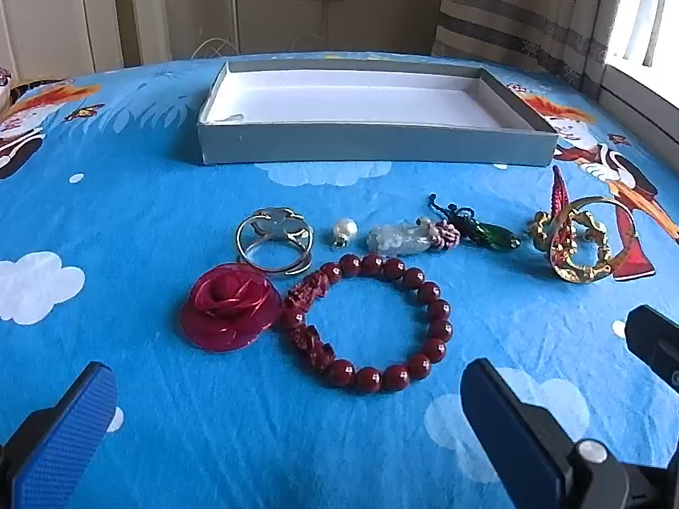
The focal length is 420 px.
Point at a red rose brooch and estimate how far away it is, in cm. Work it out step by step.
Position in the image: (232, 303)
Endpoints: (189, 340), (264, 276)
Apparent size = sqrt((264 - 189)**2 + (340 - 276)**2) = 99 px
Physical size ~ 4.6 cm
Distance from the camera = focal length * physical size / apparent size = 420 * 4.6 / 99 = 19.5 cm
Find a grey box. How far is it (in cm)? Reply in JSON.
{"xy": [285, 108], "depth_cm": 37.7}
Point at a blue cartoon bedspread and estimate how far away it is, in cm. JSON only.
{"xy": [243, 497], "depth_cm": 13.5}
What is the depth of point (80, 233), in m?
0.250
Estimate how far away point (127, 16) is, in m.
0.849
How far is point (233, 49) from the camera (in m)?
0.885
